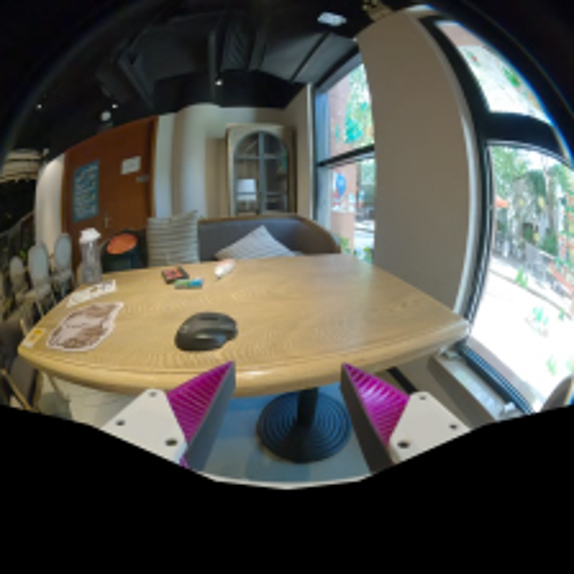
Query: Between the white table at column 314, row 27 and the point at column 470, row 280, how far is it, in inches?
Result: I can't see the white table here.
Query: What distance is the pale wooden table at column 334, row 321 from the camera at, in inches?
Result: 17.4 inches, roughly.
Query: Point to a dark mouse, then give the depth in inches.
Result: column 206, row 334, 13.8 inches
